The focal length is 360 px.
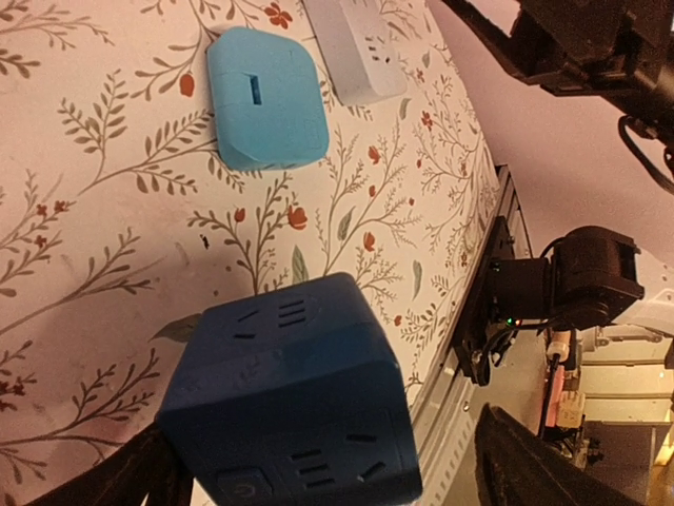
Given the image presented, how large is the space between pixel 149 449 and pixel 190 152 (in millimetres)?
108

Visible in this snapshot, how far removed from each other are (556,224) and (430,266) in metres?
0.378

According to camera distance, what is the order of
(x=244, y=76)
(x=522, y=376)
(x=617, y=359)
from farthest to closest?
(x=617, y=359), (x=522, y=376), (x=244, y=76)

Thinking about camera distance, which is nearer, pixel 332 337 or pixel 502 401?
pixel 332 337

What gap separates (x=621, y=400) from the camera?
3342 mm

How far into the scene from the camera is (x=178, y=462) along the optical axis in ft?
0.259

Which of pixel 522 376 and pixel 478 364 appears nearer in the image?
pixel 478 364

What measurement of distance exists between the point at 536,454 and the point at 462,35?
45.1 centimetres

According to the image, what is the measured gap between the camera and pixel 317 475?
0.076 metres

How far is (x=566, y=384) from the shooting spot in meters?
0.636

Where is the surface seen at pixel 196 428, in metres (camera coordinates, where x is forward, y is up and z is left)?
(0.071, -0.041, 0.031)

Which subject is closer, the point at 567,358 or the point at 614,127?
the point at 614,127

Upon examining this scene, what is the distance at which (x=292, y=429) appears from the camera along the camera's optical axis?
0.073m

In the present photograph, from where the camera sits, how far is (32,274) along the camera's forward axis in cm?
8.5

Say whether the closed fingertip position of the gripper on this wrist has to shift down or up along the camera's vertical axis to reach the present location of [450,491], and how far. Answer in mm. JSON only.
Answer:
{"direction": "down", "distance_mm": 177}

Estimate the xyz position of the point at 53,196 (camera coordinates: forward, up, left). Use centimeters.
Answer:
(9.2, 1.7, 9.1)

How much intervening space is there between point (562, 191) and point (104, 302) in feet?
1.846

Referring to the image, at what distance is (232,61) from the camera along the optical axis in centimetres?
13.0

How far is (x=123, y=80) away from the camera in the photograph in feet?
0.362

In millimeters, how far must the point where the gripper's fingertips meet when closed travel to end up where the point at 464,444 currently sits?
276

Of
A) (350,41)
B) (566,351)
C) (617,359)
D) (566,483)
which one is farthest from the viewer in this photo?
(617,359)

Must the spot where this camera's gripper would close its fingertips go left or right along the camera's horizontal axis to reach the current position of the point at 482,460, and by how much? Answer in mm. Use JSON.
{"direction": "right", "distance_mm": 42}

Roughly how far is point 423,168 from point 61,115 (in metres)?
0.245

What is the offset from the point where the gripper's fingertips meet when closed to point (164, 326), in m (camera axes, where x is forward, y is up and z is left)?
(0.025, 0.024, 0.062)

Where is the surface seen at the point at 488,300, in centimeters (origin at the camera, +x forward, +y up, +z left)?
(32.5, -5.1, -15.0)

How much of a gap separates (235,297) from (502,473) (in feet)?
0.378

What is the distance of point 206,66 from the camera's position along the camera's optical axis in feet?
0.452
